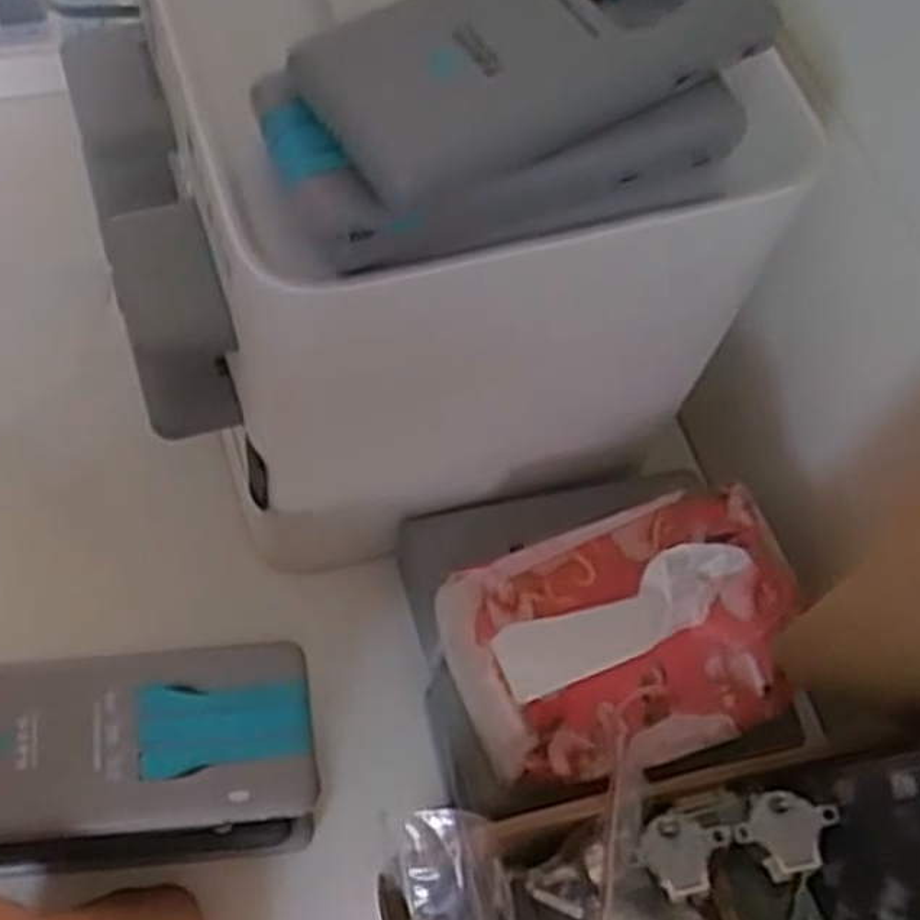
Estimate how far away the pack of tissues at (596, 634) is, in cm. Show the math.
Endpoints: (461, 702), (794, 576)
Physical size: about 13.8 cm
Size in pixels = sqrt((794 - 461)^2 + (702 - 576)^2) = 356 px
Focal length: about 1110 px
Depth = focal length * physical size / size in pixels = 1110 * 13.8 / 356 = 43.0 cm
